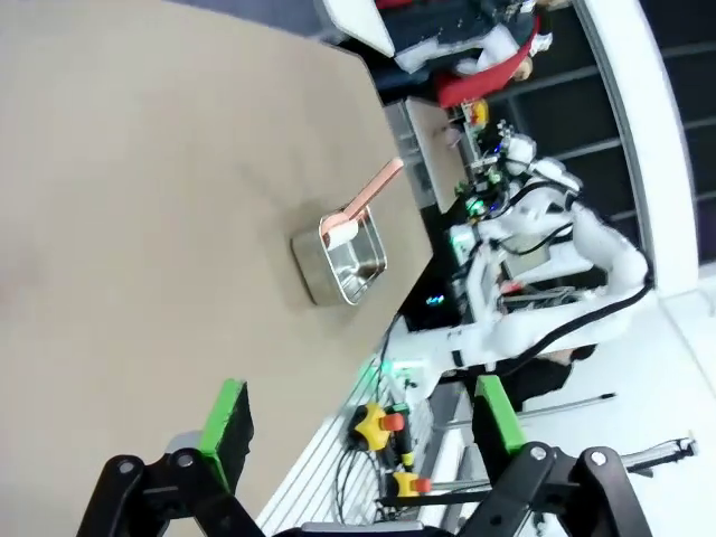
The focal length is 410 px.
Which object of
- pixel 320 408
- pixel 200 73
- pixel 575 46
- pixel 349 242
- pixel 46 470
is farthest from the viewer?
pixel 575 46

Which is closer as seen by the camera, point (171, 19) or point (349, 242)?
point (171, 19)

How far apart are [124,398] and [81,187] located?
0.585 feet

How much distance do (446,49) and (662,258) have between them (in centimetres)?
363.8

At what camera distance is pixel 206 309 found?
385 mm

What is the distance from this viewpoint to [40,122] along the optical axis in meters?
0.25

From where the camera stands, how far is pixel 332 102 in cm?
76.9

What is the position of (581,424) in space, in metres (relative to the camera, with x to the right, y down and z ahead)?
(1.759, 1.176, 2.713)

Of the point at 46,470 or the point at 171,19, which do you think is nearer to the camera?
the point at 46,470

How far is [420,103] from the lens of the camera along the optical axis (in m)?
2.06

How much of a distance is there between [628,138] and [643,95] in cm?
51.9

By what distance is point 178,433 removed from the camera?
31.8 centimetres

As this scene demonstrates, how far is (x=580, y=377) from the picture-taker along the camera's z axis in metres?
3.24

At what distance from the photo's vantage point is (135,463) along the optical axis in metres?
0.09

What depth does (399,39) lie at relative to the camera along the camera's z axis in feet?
5.53

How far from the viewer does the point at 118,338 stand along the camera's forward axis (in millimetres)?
289

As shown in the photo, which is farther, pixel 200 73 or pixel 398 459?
pixel 398 459

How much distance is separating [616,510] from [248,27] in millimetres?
701

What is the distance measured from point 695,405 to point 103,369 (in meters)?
3.47

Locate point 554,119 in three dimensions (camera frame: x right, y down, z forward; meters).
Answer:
(2.209, -1.745, 3.966)

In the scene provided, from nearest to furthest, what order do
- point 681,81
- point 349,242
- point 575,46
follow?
point 349,242
point 681,81
point 575,46

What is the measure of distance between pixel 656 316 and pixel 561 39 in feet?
10.36

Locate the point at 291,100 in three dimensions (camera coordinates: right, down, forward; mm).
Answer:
(-108, -288, 624)
